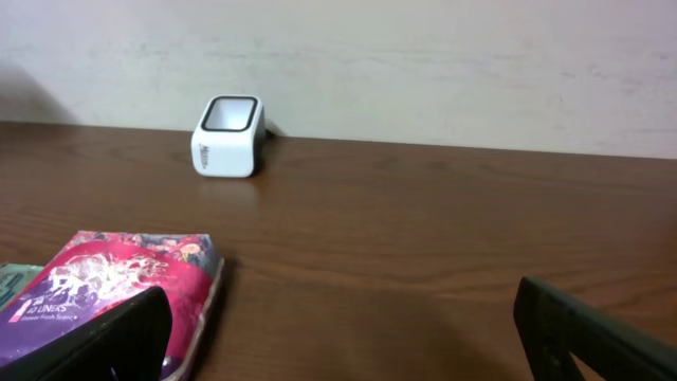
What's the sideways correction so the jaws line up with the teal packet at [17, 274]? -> left by 10.4 inches
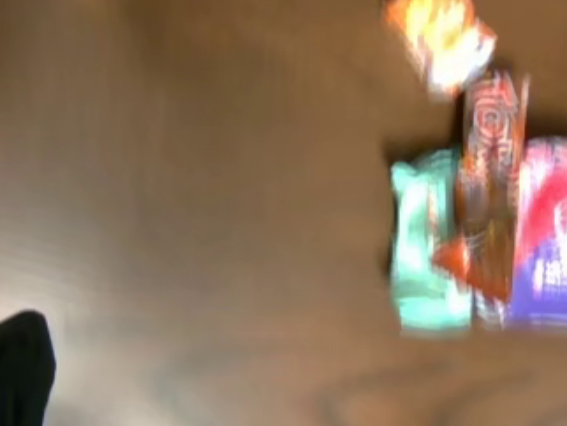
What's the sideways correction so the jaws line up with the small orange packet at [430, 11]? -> right by 3.0 inches
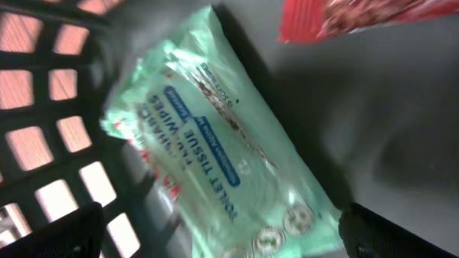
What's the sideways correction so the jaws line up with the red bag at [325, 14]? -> right by 1.4 inches
